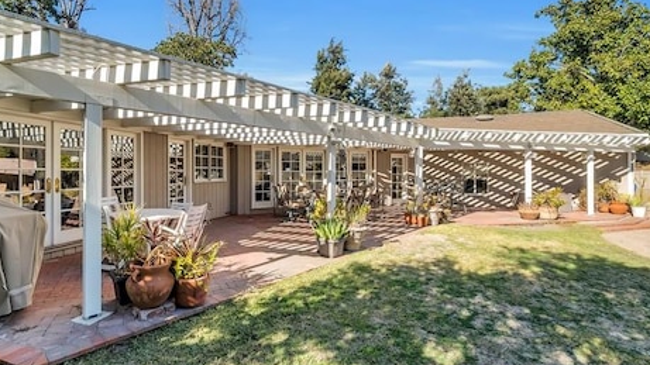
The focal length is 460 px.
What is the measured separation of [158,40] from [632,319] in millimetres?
20906

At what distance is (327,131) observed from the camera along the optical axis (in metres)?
7.72

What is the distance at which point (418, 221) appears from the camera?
1132cm

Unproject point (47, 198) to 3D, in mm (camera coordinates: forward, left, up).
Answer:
(6417, 4111, -233)

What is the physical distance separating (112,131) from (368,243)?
16.9 feet

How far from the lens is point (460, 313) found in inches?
197

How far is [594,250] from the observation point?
29.4 feet

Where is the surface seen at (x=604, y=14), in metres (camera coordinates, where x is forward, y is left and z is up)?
(24.62, -14.32, 8.71)

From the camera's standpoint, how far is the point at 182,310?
457cm

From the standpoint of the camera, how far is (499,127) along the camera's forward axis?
1671 cm

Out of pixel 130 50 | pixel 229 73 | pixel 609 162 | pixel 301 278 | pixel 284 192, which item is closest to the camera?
pixel 130 50

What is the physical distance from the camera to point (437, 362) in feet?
12.4

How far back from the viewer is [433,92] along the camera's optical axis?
39323 mm

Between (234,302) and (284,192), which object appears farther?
(284,192)

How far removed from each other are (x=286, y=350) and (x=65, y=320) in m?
2.11

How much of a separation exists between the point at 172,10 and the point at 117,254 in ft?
63.5

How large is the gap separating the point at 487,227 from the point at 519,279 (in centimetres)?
473

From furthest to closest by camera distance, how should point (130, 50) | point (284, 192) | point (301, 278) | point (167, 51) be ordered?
1. point (167, 51)
2. point (284, 192)
3. point (301, 278)
4. point (130, 50)

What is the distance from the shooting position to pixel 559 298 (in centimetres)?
579

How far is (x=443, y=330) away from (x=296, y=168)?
10.5m

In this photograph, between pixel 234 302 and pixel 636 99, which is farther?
pixel 636 99

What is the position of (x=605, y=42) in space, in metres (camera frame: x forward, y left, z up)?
(24.20, -14.10, 7.11)

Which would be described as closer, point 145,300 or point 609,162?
point 145,300
